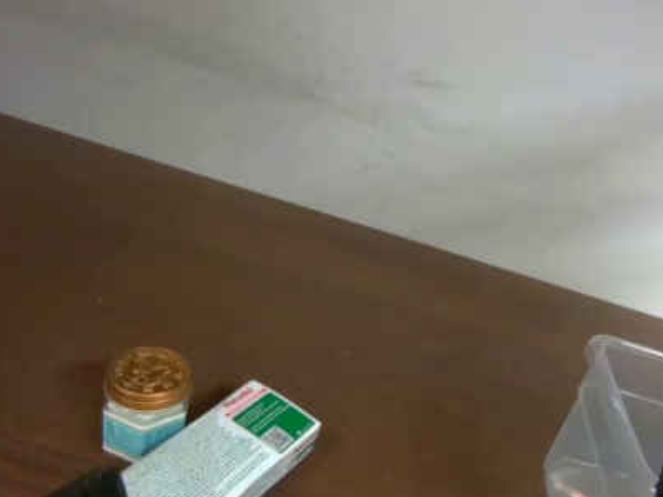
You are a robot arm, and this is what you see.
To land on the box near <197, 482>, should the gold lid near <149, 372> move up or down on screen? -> down
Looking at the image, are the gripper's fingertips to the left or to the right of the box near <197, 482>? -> right
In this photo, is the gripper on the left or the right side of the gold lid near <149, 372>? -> right
